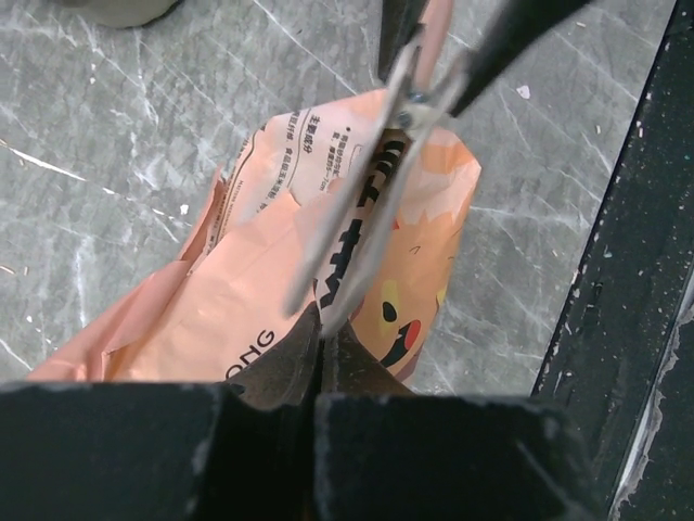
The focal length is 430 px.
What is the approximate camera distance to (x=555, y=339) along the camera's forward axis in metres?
0.265

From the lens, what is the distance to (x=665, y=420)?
0.251 m

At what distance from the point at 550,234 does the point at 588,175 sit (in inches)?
1.89

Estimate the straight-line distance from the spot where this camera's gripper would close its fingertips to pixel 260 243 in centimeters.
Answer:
4.6

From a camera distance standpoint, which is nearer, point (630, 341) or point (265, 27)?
point (630, 341)

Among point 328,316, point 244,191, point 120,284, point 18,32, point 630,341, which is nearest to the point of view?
point 328,316

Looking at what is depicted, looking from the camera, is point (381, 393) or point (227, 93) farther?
point (227, 93)

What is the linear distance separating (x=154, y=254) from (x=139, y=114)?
10.2cm

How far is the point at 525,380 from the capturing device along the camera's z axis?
0.263 metres

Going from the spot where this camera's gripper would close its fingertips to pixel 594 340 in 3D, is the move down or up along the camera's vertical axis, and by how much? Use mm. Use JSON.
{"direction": "down", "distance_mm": 30}

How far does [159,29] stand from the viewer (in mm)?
307

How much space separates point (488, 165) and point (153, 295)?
22.1cm

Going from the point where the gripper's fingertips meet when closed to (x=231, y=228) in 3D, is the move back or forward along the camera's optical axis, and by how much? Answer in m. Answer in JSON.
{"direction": "forward", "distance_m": 0.035}

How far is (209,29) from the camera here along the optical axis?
30.5 centimetres

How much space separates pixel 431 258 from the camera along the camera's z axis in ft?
0.584

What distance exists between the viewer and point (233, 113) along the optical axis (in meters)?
0.296

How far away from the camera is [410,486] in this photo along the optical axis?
0.030 metres

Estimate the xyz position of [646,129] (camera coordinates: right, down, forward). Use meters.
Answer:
(0.199, -0.088, 0.277)

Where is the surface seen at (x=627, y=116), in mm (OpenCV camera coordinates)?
(188, -98, 280)

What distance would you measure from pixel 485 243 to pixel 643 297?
4.06 inches

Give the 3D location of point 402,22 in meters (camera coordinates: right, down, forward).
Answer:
(0.014, -0.061, 0.107)

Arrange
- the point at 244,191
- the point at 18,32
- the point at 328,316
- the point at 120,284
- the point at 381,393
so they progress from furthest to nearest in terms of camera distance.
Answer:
the point at 18,32 → the point at 120,284 → the point at 244,191 → the point at 328,316 → the point at 381,393

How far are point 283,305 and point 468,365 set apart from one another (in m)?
0.155

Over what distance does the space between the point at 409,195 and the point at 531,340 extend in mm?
150

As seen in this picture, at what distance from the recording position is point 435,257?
179 millimetres

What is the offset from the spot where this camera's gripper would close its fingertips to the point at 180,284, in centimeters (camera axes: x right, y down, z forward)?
(-5.9, -0.9, 1.8)

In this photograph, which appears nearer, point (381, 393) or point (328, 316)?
point (381, 393)
